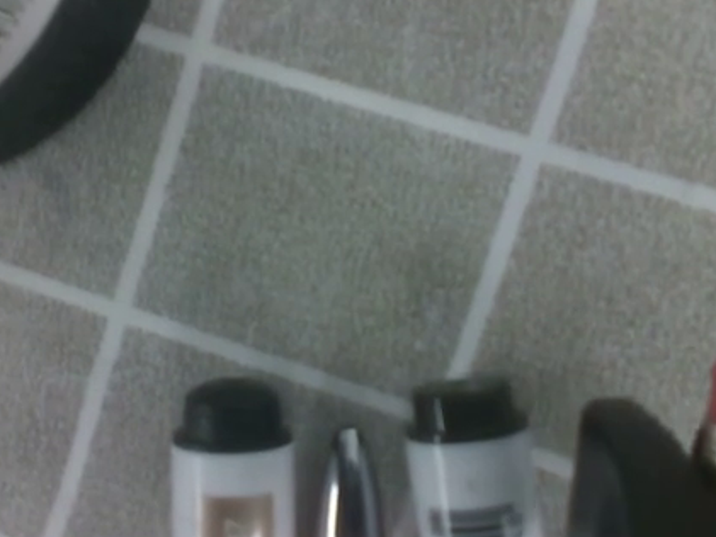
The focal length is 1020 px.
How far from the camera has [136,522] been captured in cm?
15.0

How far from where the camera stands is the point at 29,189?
14.8cm

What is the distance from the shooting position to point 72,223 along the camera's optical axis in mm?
148

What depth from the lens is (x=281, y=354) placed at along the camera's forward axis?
0.477 ft

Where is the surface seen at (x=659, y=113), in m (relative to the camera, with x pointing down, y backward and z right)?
(-0.020, -0.138, 0.039)

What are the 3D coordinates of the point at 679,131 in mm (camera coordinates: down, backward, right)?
(-18, -138, 41)

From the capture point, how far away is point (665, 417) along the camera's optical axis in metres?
0.107

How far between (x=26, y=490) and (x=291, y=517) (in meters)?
0.043

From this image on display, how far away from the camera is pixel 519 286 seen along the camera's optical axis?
141 millimetres

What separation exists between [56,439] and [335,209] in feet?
0.177

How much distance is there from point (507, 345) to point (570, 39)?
0.136 ft

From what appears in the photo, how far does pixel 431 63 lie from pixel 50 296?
6.4 centimetres

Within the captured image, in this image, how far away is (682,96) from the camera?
0.451 feet

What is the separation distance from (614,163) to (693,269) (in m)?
0.017

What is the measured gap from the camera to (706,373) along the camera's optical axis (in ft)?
0.454

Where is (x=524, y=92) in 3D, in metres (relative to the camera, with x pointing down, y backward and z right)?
(-0.024, -0.140, 0.022)

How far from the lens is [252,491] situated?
133 mm

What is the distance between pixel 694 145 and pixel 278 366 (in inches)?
2.47
